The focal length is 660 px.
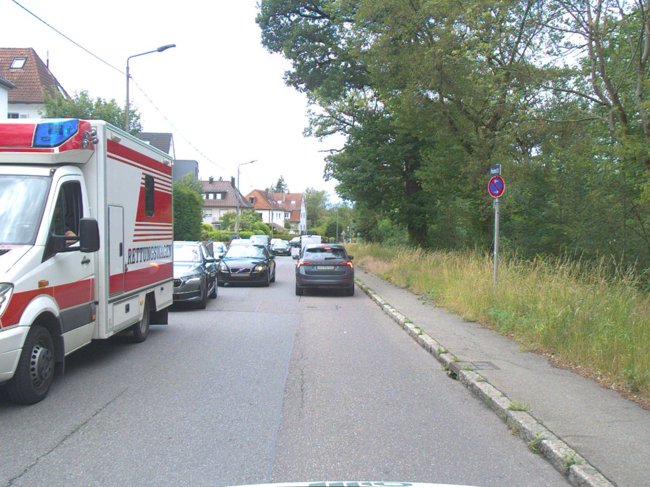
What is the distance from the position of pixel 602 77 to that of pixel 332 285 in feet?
27.5

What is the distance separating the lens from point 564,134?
2101cm

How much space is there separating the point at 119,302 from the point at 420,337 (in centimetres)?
484

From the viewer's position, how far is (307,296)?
19.0 metres

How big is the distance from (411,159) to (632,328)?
2895 cm

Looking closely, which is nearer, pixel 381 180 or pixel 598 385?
pixel 598 385

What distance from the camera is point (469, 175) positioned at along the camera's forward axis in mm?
24940

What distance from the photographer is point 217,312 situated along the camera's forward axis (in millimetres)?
14280

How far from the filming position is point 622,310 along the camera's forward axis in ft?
24.2

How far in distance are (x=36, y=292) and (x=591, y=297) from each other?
22.1ft

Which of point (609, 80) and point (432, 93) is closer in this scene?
point (609, 80)

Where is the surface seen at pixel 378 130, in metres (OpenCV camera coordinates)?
(2.79, -5.67, 34.51)

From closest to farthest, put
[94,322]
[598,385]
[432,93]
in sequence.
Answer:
[598,385]
[94,322]
[432,93]

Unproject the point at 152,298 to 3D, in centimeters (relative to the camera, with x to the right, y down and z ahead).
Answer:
(-267, 82, 1019)

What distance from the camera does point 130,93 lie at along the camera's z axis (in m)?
24.1

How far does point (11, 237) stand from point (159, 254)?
4049mm

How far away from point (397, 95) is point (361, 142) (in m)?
11.6

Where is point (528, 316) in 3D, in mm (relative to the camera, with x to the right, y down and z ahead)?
(3238, 1107, 10435)

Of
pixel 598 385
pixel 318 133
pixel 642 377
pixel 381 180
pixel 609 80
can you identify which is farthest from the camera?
pixel 318 133

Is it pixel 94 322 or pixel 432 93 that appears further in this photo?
pixel 432 93

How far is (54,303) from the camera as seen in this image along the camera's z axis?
6339 millimetres

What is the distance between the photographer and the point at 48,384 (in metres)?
6.21

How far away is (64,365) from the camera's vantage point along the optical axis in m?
6.62
